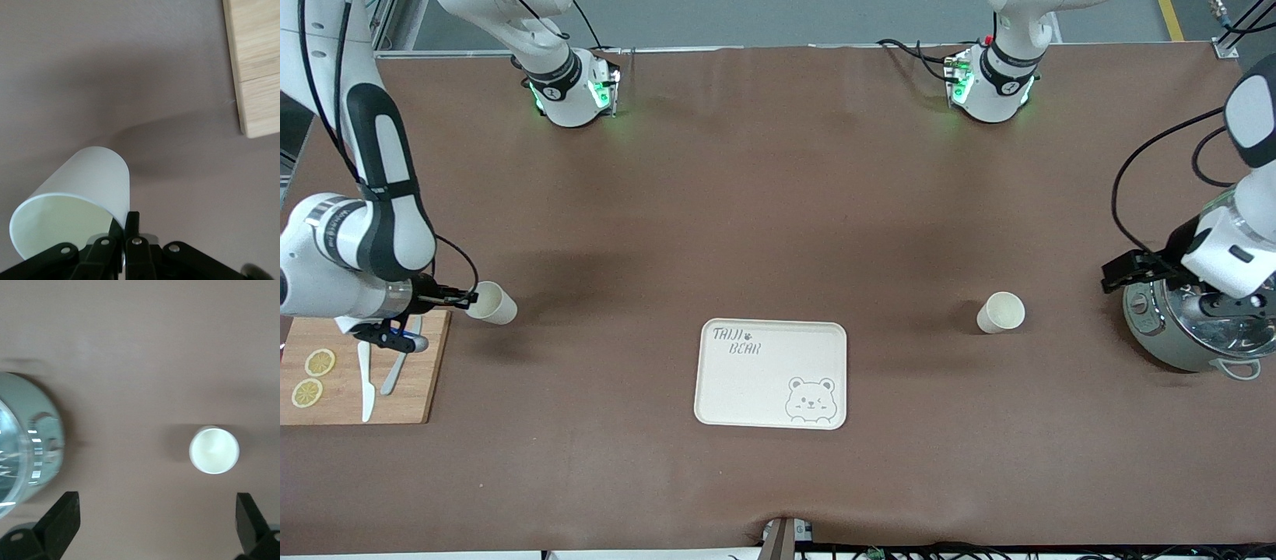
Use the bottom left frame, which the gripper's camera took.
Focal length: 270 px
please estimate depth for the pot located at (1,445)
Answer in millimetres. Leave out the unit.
472
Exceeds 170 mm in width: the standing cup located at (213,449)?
no
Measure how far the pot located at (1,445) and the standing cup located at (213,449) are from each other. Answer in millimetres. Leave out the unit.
378
